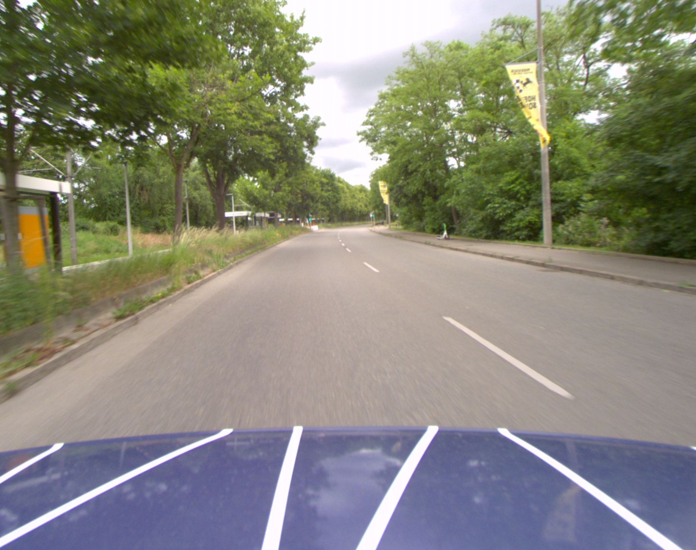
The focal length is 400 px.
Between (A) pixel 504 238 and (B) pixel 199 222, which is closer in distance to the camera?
(A) pixel 504 238

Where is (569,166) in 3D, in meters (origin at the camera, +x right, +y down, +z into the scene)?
(9.71, -4.91, 18.77)

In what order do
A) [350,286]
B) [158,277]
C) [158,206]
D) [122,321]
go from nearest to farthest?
[122,321]
[158,277]
[350,286]
[158,206]

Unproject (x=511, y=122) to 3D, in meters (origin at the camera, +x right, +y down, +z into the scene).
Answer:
(10.09, -9.65, 25.76)

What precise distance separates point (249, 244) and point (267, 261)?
191 inches

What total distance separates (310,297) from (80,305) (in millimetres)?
4640

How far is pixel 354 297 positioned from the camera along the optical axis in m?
8.96

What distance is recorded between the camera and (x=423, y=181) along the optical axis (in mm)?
30154

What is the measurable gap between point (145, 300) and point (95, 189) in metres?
43.0

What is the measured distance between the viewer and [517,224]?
66.1ft

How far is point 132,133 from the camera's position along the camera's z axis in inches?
243

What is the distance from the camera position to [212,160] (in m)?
18.5

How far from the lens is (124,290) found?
732 cm

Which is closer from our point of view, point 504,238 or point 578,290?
point 578,290

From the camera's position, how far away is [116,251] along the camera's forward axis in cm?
3232

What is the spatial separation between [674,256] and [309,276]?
10.6 m

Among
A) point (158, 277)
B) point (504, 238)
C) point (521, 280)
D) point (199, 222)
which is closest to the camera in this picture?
point (158, 277)

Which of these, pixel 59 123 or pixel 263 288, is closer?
pixel 59 123

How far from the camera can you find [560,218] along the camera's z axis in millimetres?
19761

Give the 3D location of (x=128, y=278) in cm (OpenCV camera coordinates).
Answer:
(-432, 9, 739)

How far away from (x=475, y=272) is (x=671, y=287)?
4.58m

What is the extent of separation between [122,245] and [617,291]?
36.6 metres

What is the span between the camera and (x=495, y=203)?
21732 millimetres
